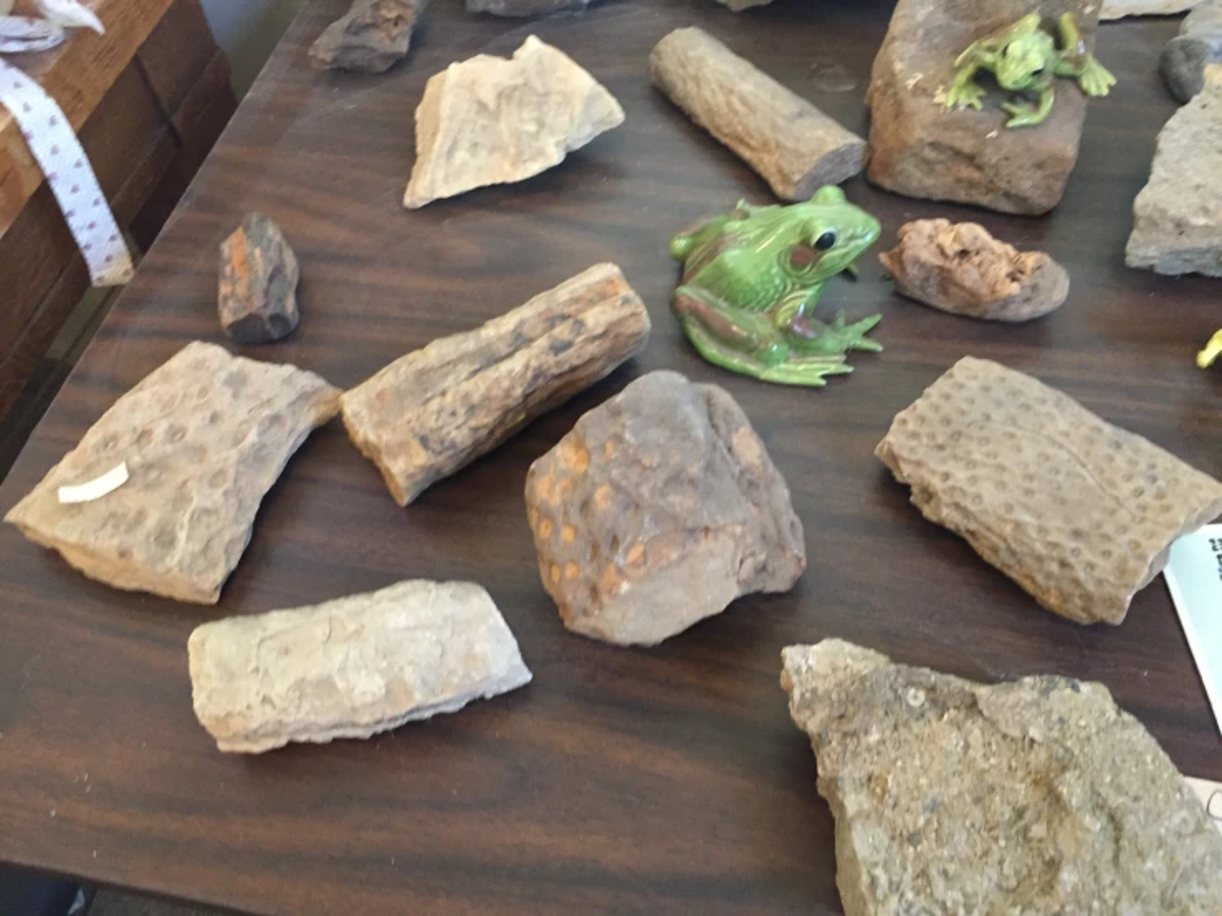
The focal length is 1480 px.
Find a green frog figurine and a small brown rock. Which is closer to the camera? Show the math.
Green frog figurine: pixel (773, 288), depth ~ 81.9 cm
Small brown rock: pixel (658, 515), depth ~ 68.9 cm
Comparison: 68.9 < 81.9
Answer: small brown rock
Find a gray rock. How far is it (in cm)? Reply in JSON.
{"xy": [258, 283], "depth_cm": 84.1}
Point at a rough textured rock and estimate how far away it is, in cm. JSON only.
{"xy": [349, 665], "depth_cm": 68.6}
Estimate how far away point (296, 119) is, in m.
0.994
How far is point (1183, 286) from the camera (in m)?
0.863
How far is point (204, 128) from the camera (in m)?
1.085
